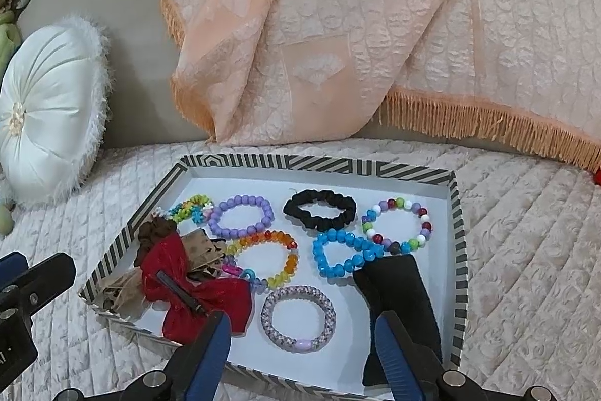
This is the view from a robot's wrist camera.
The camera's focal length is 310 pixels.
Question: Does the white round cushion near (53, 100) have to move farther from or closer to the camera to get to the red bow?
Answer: Closer.

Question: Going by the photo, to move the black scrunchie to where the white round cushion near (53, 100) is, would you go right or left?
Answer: Left.

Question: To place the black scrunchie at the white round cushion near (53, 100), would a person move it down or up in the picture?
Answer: Up.

